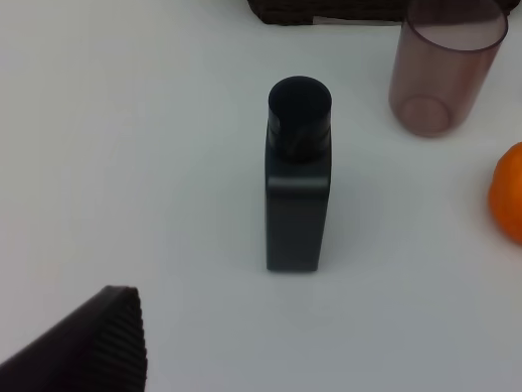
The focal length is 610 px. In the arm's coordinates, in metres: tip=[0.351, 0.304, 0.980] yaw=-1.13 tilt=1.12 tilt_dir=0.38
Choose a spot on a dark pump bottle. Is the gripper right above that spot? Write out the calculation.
Dark pump bottle: at (300, 142)
Where the gripper would land: below the image
Gap right in the image ≈ -0.001 m
Gap up in the image ≈ 0.131 m
Image right, in the arm's axes = (cos(yaw), sin(yaw)) = (cos(-1.13), sin(-1.13)) = (0.427, -0.904)
Image up, in the arm's axes = (-sin(yaw), cos(yaw)) = (0.904, 0.427)
Move = gap right × image right + gap up × image up = -0.001 × (0.427, -0.904) + 0.131 × (0.904, 0.427) = (0.118, 0.057) m
Goal = tip + move = (0.351, 0.304) + (0.118, 0.057) = (0.469, 0.361) m
Distance to move = √(0.118² + 0.057²) = 0.131 m
Lined up (within 0.02 m)? 0.131 ≥ 0.02, so no
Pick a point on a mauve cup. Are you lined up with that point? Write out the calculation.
Mauve cup: at (454, 29)
Where the gripper would land: below the image
Gap right in the image ≈ 0.105 m
Gap up in the image ≈ 0.277 m
Image right, in the arm's axes = (cos(yaw), sin(yaw)) = (cos(-1.13), sin(-1.13)) = (0.427, -0.904)
Image up, in the arm's axes = (-sin(yaw), cos(yaw)) = (0.904, 0.427)
Move = gap right × image right + gap up × image up = 0.105 × (0.427, -0.904) + 0.277 × (0.904, 0.427) = (0.295, 0.023) m
Goal = tip + move = (0.351, 0.304) + (0.295, 0.023) = (0.646, 0.327) m
Distance to move = √(0.295² + 0.023²) = 0.296 m
Lined up (within 0.02 m)? 0.296 ≥ 0.02, so no
